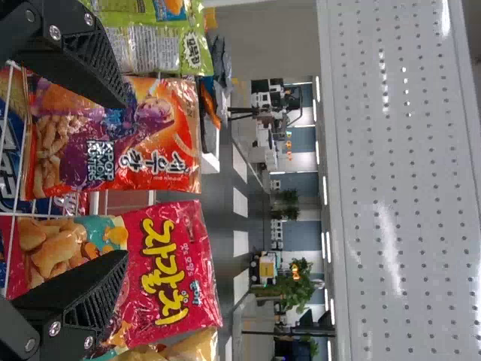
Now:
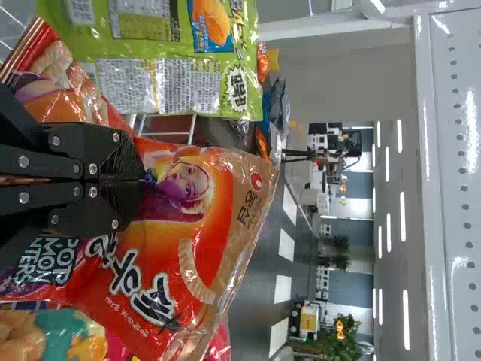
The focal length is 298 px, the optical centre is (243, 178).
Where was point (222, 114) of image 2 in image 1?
[182, 71]
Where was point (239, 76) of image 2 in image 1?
[192, 39]
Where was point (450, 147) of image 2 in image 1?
[340, 83]
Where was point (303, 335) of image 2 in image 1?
[263, 281]
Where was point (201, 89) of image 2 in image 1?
[164, 50]
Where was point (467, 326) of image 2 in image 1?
[349, 189]
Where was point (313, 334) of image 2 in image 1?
[271, 279]
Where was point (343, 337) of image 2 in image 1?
[299, 277]
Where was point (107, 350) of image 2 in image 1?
[128, 235]
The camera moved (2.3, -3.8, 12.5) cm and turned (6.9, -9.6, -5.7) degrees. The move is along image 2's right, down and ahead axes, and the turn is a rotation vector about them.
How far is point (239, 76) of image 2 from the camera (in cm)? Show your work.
Same point in image 1: (192, 39)
Lens distortion: small
With the camera's turn undone = (192, 39) rotated by (-6.9, 9.6, 5.7) degrees = (255, 80)
Disparity in x = 255 - 239 = 16 px
Pixels from centre = 255 - 243 = 12 px
Depth = (focal length * move right - pixels from centre * move ahead) / disparity = (298 * 2.3 - 12 * 12.5) / 16 = (685.4 - 150) / 16 = 535.4 / 16 = 33.5 cm
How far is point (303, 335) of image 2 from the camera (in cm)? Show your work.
Same point in image 1: (263, 281)
Lens distortion: small
With the camera's turn undone = (263, 281) rotated by (-6.9, 9.6, 5.7) degrees = (303, 330)
Disparity in y = 330 - 335 = -5 px, too small to triangulate
Estimated depth ≈ 638.6 cm
